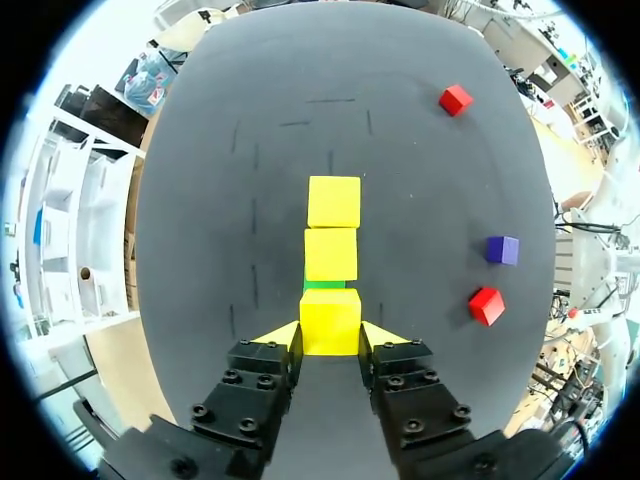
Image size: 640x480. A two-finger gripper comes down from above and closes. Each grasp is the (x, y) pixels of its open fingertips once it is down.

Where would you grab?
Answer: [[297, 231], [370, 233]]

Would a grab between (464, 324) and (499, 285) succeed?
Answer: Yes

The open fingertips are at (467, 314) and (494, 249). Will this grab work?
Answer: No

